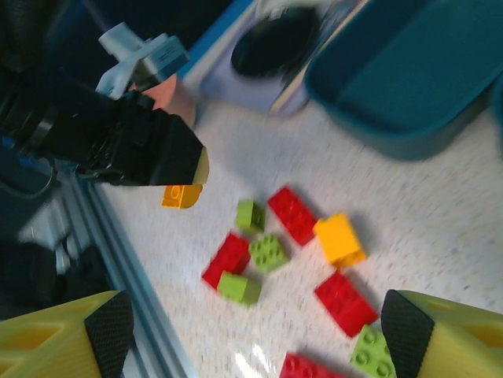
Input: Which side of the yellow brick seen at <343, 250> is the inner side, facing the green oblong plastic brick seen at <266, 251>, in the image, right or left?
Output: Left.
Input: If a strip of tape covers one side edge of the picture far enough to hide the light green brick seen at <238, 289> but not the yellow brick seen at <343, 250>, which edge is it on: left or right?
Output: Left.
